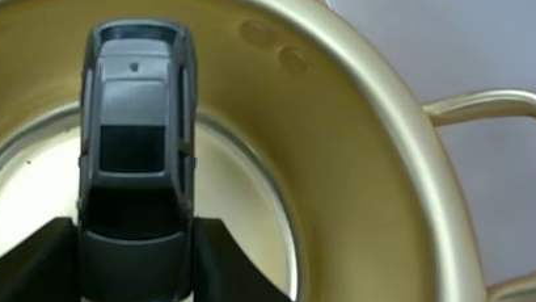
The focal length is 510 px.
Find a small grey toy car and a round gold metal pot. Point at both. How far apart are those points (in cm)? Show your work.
Small grey toy car: pixel (136, 128), depth ≈ 10.6 cm
Round gold metal pot: pixel (368, 172), depth ≈ 14.4 cm
Offset across the image ≈ 6.4 cm
Depth offset = 14.4 - 10.6 = 3.8 cm
Distance = √(offset across the image² + depth offset²) = √(6.4² + 3.8²) = 7.4 cm
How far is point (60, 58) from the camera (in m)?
0.167
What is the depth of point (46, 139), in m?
0.182
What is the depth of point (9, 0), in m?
0.131
